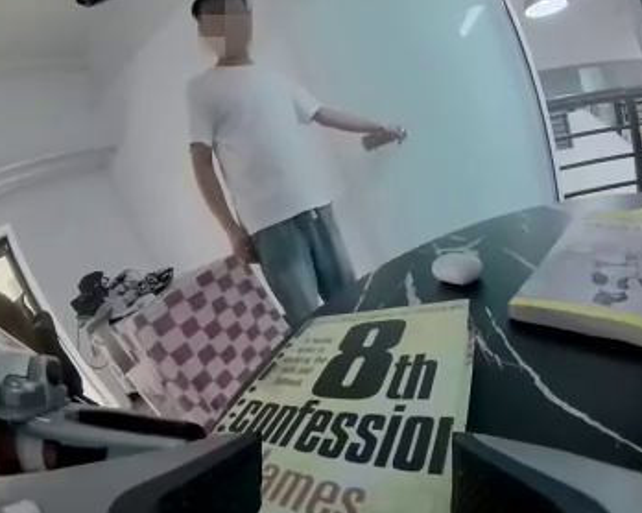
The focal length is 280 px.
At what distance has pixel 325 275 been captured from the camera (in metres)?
1.083

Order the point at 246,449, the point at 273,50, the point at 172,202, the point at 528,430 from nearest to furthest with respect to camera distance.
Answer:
the point at 246,449 < the point at 528,430 < the point at 273,50 < the point at 172,202

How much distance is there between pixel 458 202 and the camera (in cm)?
137.2

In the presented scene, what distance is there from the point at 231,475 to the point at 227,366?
1.251m

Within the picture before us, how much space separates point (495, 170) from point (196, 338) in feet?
5.229

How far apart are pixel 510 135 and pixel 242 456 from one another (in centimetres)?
159.3

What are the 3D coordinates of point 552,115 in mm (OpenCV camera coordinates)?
(1325, -903, 1275)

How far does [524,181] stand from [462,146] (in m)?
0.372

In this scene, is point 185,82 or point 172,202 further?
point 172,202

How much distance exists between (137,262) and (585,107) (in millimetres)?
3601

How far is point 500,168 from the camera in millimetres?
1233

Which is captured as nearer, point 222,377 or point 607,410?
point 607,410

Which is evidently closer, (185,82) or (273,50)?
(273,50)

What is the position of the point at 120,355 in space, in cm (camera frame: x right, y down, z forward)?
(-91.9, 41.0, 109.4)

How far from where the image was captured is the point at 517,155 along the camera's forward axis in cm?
118.2

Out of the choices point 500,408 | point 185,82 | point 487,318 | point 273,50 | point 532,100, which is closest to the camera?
point 500,408

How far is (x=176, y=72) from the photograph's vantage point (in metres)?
1.722

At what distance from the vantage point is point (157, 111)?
1.890 m

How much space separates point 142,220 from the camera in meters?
2.340

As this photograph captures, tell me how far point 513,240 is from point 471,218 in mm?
1179

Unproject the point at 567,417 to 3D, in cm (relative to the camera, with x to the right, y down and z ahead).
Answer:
(13.3, 8.4, 10.0)

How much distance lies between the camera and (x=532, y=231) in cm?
34.0

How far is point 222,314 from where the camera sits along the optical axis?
1.212 meters
